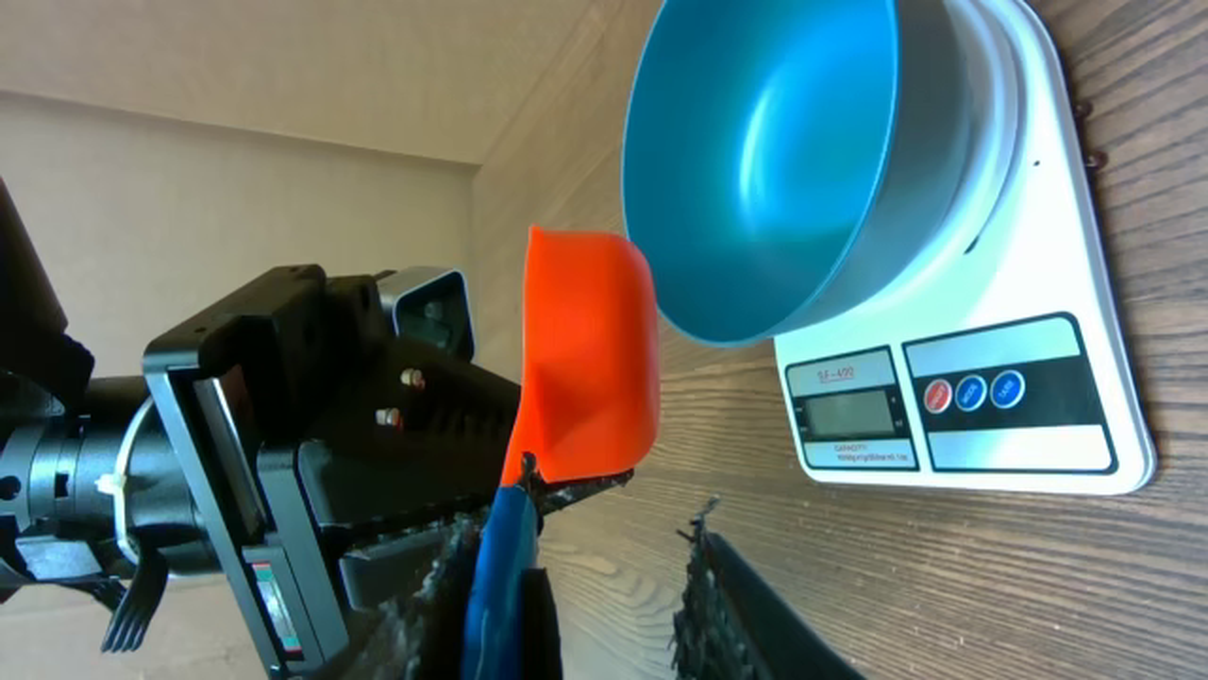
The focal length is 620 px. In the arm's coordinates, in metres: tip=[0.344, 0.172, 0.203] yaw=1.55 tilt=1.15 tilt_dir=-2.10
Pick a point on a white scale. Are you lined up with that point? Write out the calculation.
White scale: at (957, 386)
Spot straight below the gripper: (1206, 461)
Gap right in the picture: about -0.067 m
Gap up in the picture: about 0.021 m
Picture right, in the arm's axes = (cos(yaw), sin(yaw)) = (cos(1.55), sin(1.55)) = (0.021, 1.000)
Picture up, in the arm's axes = (-sin(yaw), cos(yaw)) = (-1.000, 0.021)
Move = gap right * picture right + gap up * picture up = -0.067 * (0.021, 1.000) + 0.021 * (-1.000, 0.021) = (-0.022, -0.067) m
Target = tip + move = (0.344, 0.172) + (-0.022, -0.067) = (0.322, 0.105) m
Length of the move = sqrt((-0.022)^2 + (-0.067)^2) = 0.071 m
Lined up (within 0.02 m)? 0.071 >= 0.02, so no
